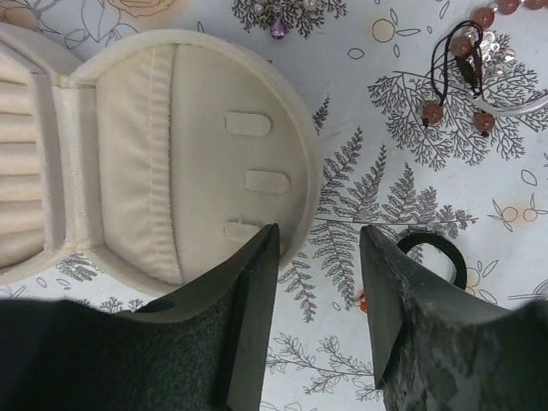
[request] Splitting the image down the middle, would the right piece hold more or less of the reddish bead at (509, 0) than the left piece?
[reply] more
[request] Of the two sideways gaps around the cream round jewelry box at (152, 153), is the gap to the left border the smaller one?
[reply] yes
